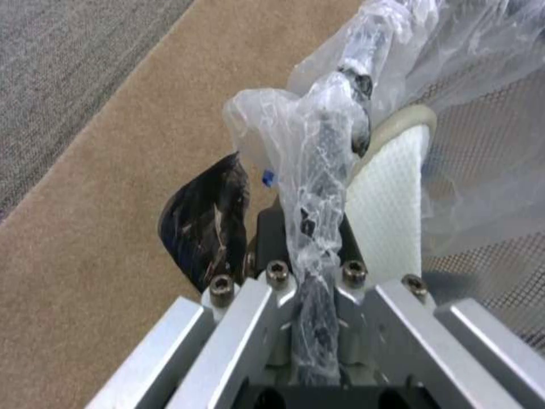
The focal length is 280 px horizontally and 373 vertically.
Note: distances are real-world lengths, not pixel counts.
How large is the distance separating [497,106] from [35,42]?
63.4cm

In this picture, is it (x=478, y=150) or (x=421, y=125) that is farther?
(x=478, y=150)

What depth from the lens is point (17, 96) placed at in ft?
1.364

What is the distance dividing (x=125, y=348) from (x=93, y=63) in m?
0.372

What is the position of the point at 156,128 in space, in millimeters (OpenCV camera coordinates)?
(-191, -97, 455)

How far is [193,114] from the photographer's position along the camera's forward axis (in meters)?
0.485

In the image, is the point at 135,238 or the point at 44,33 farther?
the point at 44,33

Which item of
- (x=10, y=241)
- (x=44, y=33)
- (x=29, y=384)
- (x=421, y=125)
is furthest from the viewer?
(x=44, y=33)

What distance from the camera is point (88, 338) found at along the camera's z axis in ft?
1.077

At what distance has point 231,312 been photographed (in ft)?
0.267

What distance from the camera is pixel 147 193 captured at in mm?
412

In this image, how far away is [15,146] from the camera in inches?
15.31

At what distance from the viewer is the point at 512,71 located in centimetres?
15.0

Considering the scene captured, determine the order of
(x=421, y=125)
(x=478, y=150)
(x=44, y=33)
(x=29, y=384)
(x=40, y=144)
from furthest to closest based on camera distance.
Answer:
(x=44, y=33) > (x=40, y=144) > (x=29, y=384) > (x=478, y=150) > (x=421, y=125)

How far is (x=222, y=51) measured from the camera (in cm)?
55.5

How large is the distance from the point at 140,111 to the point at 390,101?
1.428ft

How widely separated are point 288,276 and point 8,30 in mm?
615

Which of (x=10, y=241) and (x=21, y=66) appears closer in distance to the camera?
(x=10, y=241)

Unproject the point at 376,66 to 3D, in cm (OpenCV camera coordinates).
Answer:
(4.4, -4.4, 11.4)

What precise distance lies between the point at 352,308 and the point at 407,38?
8.9 centimetres

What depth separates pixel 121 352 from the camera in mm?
333

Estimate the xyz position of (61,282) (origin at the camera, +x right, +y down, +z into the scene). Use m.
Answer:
(-0.266, 0.073, 0.341)

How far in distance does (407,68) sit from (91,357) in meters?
0.387
